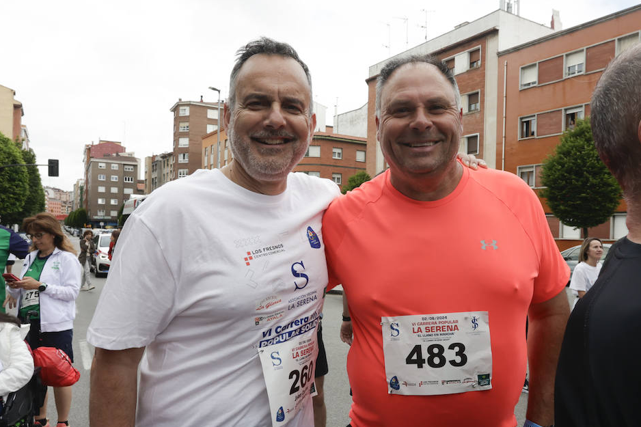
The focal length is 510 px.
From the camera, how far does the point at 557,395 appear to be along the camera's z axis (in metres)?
1.06

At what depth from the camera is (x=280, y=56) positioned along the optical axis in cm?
196

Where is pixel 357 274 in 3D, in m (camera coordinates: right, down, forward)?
(0.14, 0.23, 1.89)

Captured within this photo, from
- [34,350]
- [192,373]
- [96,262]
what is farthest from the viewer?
[96,262]

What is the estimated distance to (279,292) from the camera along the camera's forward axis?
1.71 meters

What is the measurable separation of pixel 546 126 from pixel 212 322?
27853mm

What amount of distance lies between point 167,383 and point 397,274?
33.4 inches

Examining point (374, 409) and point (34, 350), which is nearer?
point (374, 409)

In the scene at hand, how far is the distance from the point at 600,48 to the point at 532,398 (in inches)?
1054

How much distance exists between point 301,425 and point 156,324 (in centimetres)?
66

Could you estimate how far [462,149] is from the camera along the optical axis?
30.1m

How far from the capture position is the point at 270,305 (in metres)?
1.69

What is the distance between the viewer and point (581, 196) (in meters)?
20.3

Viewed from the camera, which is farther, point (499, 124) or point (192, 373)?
point (499, 124)

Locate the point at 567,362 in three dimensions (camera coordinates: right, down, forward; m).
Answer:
(0.53, 0.32, 1.02)

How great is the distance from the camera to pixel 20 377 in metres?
3.50

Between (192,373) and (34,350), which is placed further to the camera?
(34,350)

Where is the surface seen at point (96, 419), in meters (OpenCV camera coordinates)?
(-0.67, 0.62, 1.56)

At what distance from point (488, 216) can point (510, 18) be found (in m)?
31.2

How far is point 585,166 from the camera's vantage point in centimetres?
2006

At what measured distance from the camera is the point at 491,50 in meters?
29.2

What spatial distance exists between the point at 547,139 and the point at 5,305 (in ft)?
84.1

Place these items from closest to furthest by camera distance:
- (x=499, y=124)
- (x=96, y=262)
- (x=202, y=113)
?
(x=96, y=262), (x=499, y=124), (x=202, y=113)
